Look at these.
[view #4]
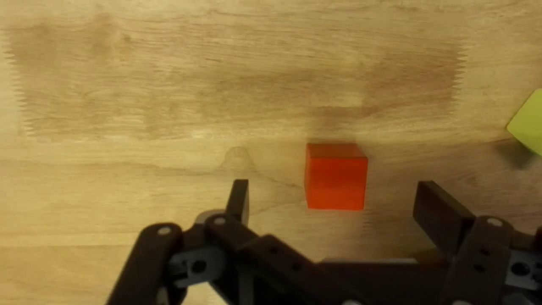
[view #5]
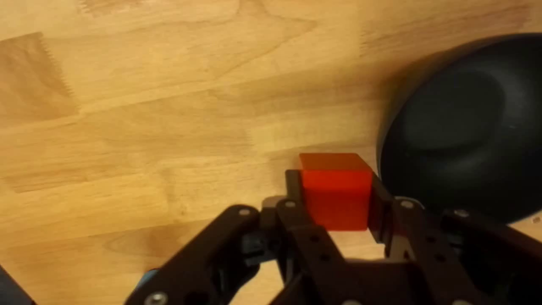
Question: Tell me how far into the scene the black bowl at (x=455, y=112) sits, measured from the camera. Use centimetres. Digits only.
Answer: 28.8

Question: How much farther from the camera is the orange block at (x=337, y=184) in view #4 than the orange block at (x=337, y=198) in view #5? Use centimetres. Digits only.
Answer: 2.6

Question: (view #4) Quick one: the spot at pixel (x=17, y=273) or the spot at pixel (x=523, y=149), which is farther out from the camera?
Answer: spot at pixel (x=17, y=273)

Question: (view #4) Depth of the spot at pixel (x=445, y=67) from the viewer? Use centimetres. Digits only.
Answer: 18.5

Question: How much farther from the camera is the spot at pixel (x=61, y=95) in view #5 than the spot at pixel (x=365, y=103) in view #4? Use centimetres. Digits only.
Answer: 10.2

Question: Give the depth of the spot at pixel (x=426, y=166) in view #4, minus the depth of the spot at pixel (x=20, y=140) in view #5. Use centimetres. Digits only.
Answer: -11.8

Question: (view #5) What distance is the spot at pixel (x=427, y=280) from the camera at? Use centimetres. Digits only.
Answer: 7.8

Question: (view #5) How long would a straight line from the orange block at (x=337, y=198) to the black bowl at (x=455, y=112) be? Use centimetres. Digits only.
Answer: 20.5

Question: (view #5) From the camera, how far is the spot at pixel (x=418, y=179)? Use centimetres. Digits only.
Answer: 31.7

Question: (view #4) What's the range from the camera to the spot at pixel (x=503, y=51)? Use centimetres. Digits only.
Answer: 18.2

